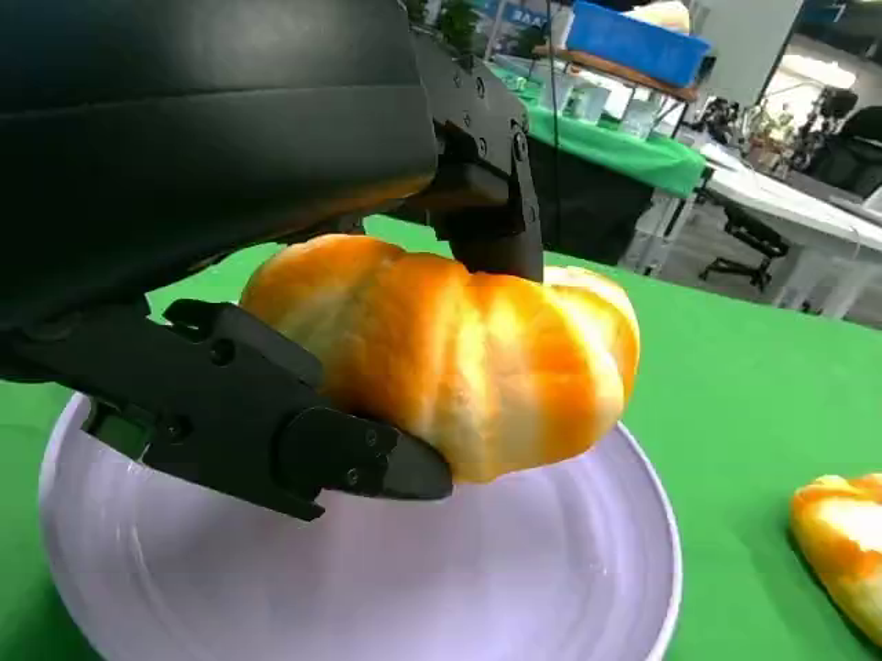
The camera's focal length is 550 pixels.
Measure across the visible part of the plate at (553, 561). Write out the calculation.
Real size ~ 17.8 cm
Edges: (43, 528), (675, 528)
Apparent size = 675 - 43 = 632 px
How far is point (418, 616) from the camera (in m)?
0.153
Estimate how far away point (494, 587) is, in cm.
16.9
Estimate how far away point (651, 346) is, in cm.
38.1
